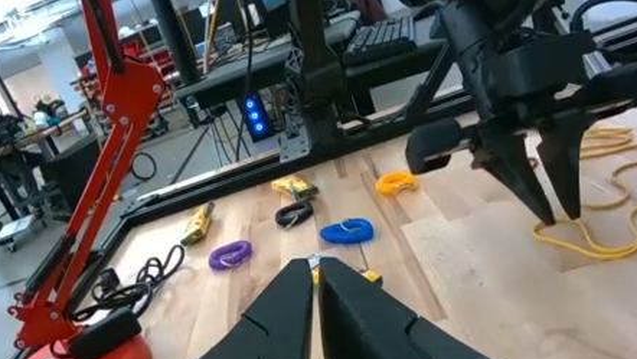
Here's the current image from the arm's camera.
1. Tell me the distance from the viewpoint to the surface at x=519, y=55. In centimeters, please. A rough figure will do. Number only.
34
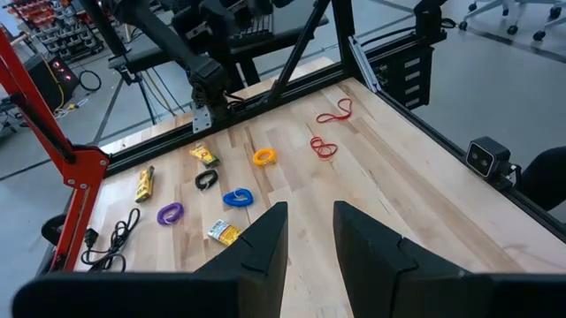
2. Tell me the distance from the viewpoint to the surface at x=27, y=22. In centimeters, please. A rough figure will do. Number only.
483
